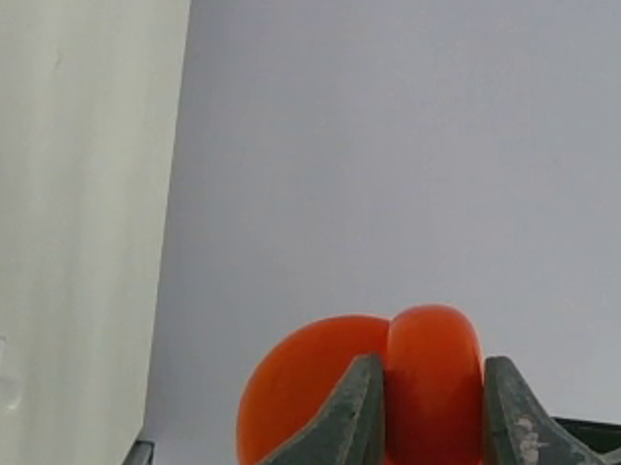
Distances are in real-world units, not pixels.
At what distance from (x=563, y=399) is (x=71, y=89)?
2.136ft

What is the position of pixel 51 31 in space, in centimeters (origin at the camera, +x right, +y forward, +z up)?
(-10.9, 36.3, 8.6)

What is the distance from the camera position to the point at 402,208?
82.2cm

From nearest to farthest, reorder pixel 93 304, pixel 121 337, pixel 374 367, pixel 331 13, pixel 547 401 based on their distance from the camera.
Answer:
pixel 374 367 → pixel 93 304 → pixel 121 337 → pixel 331 13 → pixel 547 401

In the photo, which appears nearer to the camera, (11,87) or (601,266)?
(11,87)

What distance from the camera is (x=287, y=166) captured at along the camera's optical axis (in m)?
0.817

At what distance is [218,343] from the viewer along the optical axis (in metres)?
0.843

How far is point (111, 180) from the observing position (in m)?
0.518

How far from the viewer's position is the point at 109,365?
0.590m

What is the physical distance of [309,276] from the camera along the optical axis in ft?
2.733

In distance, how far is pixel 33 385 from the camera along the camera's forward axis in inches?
15.91

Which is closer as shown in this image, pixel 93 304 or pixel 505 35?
pixel 93 304

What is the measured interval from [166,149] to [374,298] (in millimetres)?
266

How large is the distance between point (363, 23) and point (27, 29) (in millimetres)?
510

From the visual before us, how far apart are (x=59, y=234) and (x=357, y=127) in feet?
1.461

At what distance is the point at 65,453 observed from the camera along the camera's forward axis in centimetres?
49.0

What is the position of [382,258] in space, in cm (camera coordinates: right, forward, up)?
(7.6, 82.9, -2.8)

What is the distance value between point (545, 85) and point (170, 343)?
0.473 m

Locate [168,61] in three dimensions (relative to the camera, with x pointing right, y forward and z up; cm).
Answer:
(-11.1, 66.5, 13.7)

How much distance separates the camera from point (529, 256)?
82.7cm

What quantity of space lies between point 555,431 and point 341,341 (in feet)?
0.216

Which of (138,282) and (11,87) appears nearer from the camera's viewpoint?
(11,87)

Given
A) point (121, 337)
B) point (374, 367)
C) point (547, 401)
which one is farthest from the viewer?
point (547, 401)
